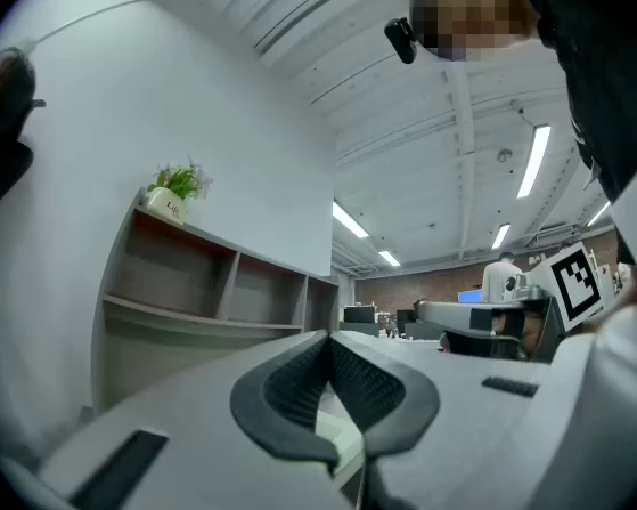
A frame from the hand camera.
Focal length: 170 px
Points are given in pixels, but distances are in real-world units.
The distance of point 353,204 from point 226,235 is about 2560mm.
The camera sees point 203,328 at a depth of 472mm.
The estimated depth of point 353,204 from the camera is 2846mm.
